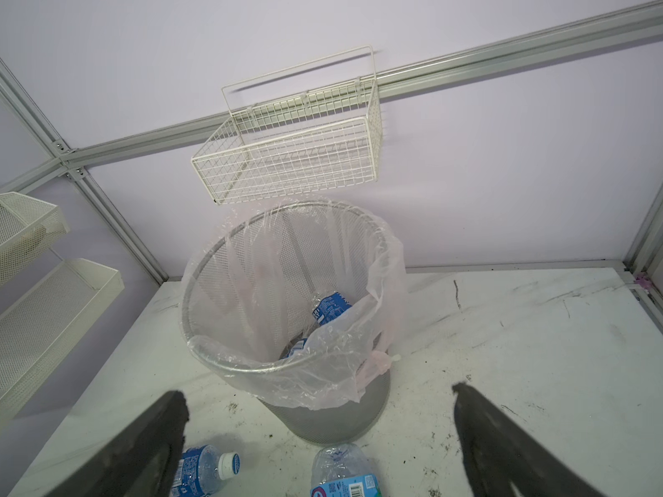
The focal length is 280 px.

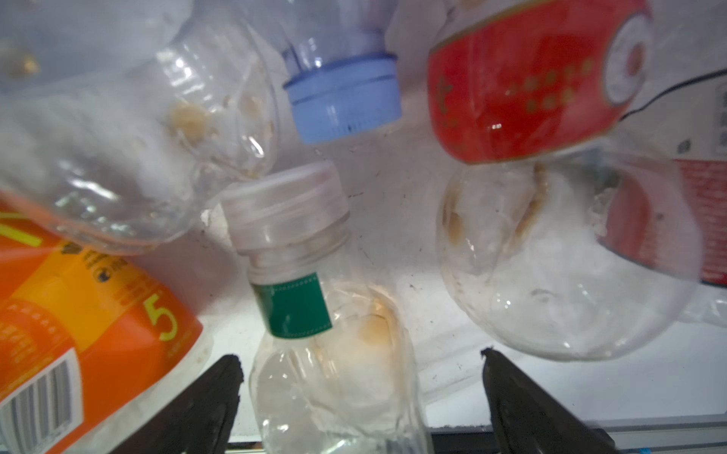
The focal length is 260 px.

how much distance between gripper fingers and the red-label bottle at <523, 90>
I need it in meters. 0.096 m.
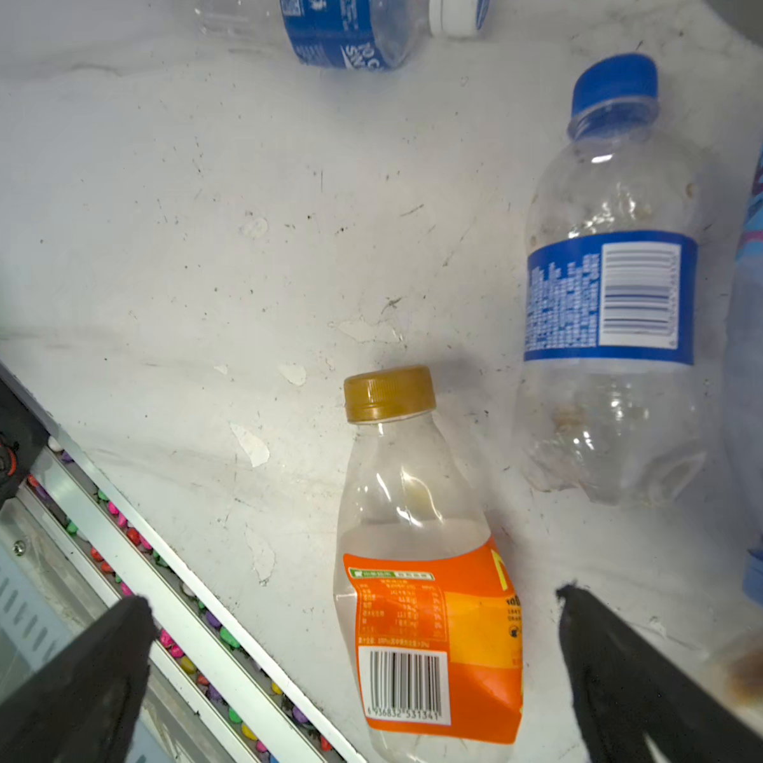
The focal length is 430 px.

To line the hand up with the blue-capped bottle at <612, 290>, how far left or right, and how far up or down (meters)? Right 0.092 m, up 0.044 m.
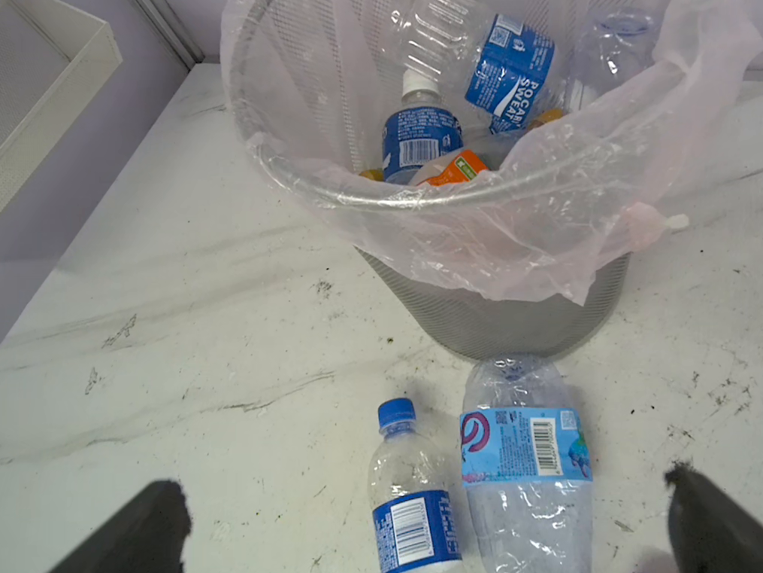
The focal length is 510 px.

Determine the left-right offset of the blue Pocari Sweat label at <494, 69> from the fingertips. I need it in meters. Right 0.056 m.
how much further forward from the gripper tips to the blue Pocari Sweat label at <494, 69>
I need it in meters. 0.296 m.
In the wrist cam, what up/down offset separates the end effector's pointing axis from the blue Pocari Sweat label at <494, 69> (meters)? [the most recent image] Up 0.012 m.
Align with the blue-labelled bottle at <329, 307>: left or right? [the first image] Right.
